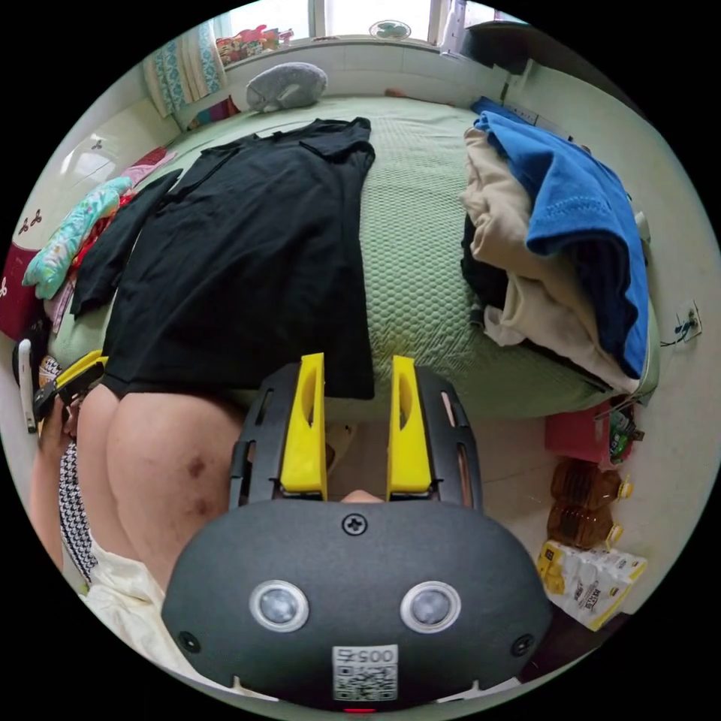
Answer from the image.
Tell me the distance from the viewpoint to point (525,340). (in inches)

That's 6.5 inches.

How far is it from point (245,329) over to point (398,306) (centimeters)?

I get 13.6 centimeters.

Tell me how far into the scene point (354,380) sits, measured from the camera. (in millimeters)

Roughly 181 millimeters.

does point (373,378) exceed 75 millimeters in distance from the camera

yes

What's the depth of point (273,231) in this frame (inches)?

Its depth is about 6.9 inches.

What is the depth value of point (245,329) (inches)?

Roughly 6.6 inches.

